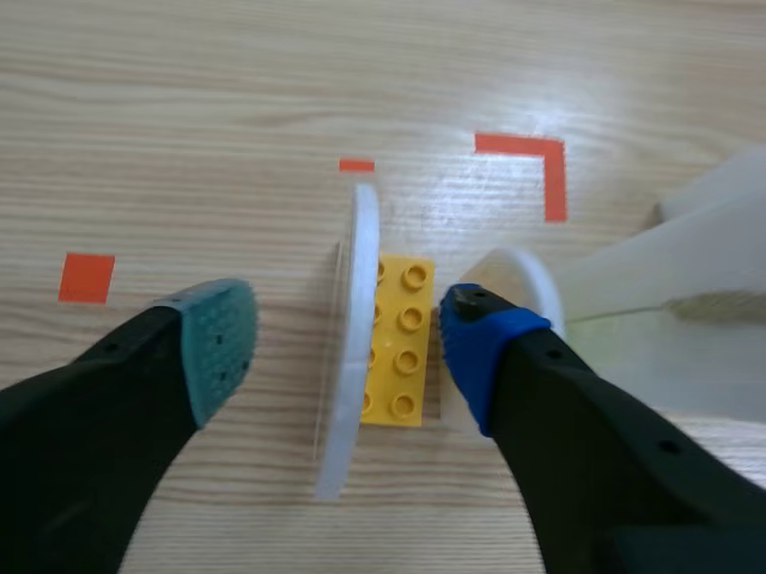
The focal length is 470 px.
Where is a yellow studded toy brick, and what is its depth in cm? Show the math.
Pixel: (395, 388)
Endpoints: (390, 423), (407, 257)
Span in pixels = √((407 - 390)² + (423 - 257)²) = 167 px
Physical span ≈ 6.7 cm
Depth = focal length × physical span / span in pixels = 470 × 6.7 / 167 = 18.9 cm
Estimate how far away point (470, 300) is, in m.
0.131
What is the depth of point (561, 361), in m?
0.100
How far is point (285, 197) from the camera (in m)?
0.212
